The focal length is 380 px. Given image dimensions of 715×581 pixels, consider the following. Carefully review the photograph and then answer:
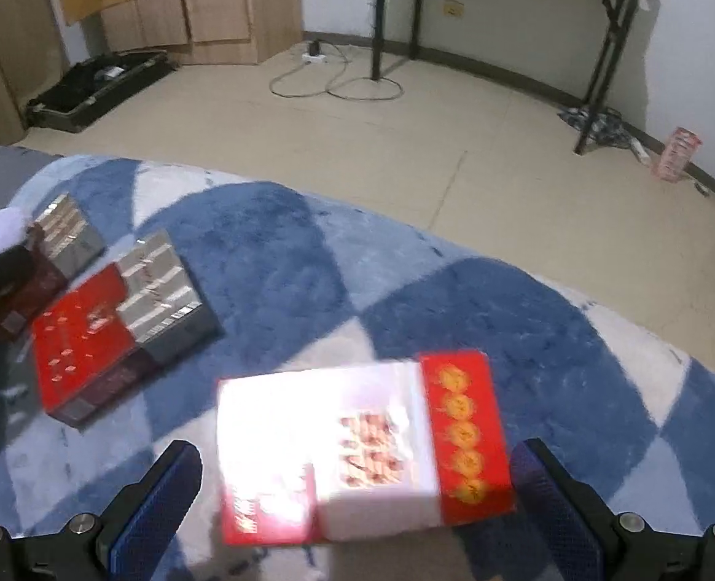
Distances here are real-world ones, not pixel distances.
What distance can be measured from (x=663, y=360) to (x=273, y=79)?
165.1 cm

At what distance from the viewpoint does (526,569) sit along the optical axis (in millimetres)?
103

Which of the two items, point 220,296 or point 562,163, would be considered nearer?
point 220,296

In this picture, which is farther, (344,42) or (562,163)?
(344,42)

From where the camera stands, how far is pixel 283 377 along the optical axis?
0.417 ft

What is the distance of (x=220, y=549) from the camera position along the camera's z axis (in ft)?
0.363

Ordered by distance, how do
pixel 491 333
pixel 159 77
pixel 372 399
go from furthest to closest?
pixel 159 77 > pixel 491 333 > pixel 372 399

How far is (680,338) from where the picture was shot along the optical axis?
0.758 meters

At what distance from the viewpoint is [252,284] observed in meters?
0.175

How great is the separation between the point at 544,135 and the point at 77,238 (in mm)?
1490

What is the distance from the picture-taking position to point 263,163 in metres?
1.049

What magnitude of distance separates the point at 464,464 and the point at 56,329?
184 millimetres

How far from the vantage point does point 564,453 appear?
0.129 meters

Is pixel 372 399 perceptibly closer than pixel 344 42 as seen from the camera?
Yes

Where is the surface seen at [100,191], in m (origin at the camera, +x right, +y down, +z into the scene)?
(-0.193, -0.081, 0.236)

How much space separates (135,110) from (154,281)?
1.696 meters

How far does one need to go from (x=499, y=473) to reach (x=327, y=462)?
5.6 cm

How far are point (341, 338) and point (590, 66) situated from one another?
72.10 inches

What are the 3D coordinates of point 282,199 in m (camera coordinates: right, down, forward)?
(-0.044, -0.054, 0.218)

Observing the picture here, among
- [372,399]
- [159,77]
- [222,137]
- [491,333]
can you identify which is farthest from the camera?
[159,77]

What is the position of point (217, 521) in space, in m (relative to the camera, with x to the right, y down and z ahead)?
(-0.053, 0.085, 0.117)

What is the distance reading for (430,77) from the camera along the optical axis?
4.778 feet

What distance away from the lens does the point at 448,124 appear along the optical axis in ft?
3.983
